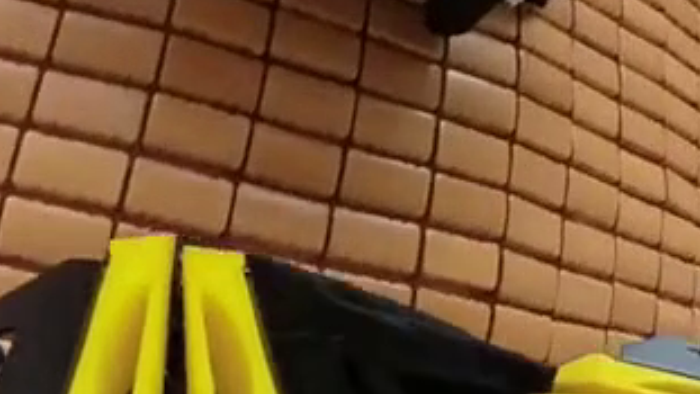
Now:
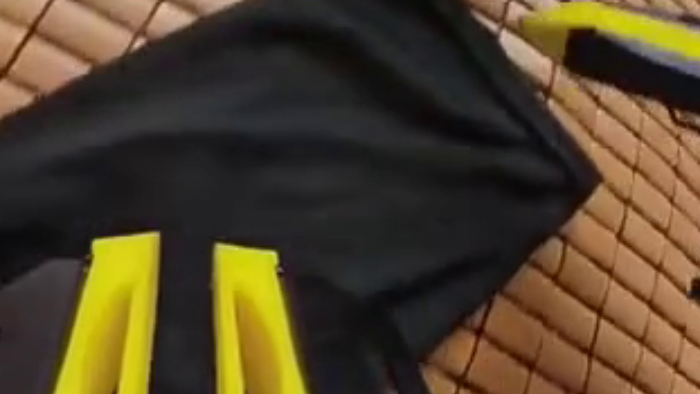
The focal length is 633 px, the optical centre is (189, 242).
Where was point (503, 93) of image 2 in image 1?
[445, 358]
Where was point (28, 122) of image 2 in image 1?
out of view
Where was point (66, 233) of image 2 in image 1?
out of view
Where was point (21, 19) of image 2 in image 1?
out of view
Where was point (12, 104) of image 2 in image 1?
out of view
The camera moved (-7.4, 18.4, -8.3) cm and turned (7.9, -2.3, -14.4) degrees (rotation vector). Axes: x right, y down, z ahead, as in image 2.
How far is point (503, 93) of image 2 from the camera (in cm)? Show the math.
Match in image 1: (445, 358)
Lens distortion: too large to triangulate
Depth ≈ 31.0 cm
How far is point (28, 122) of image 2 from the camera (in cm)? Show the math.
Match in image 1: out of view, so can't triangulate
Depth ≈ 25.8 cm
